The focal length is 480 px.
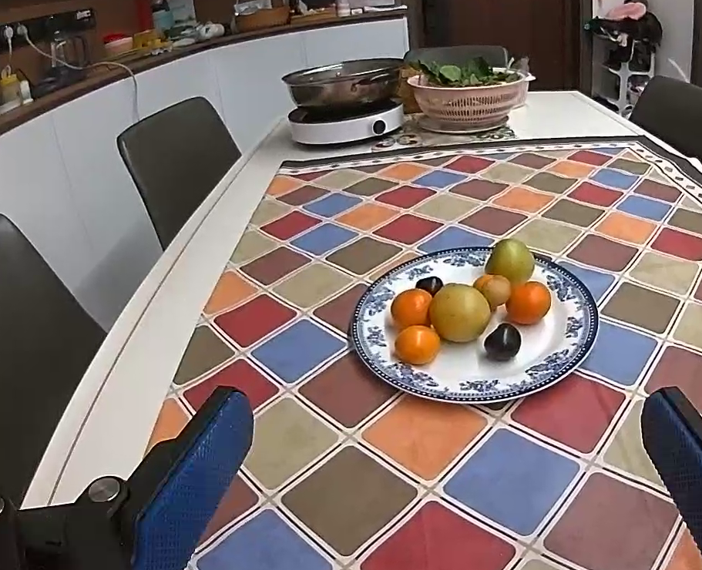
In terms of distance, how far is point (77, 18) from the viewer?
1418 mm

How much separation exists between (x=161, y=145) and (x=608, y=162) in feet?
2.934

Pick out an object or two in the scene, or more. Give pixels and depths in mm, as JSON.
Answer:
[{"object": "blue-and-white plate", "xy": [556, 370], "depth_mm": 333}, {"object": "steel pot", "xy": [345, 95], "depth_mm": 877}, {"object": "small tan fruit", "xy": [493, 290], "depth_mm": 388}]

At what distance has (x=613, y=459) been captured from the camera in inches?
10.58

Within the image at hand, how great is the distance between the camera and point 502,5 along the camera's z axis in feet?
6.899

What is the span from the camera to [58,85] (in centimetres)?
127.1

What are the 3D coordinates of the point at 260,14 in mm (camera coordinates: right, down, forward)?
(-479, -1233, 1929)

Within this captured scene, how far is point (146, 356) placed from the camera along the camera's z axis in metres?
0.458

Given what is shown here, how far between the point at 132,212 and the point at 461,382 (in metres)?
1.270

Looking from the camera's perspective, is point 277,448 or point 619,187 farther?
point 619,187

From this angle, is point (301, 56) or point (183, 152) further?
point (301, 56)

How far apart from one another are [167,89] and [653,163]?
5.062ft

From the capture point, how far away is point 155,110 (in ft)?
4.754

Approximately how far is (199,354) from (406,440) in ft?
0.745

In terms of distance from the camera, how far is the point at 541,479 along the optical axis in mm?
273

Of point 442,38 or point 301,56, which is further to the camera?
point 442,38

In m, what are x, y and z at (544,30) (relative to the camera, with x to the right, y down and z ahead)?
(0.997, -1.388, 2.143)

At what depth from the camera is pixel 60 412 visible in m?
0.709
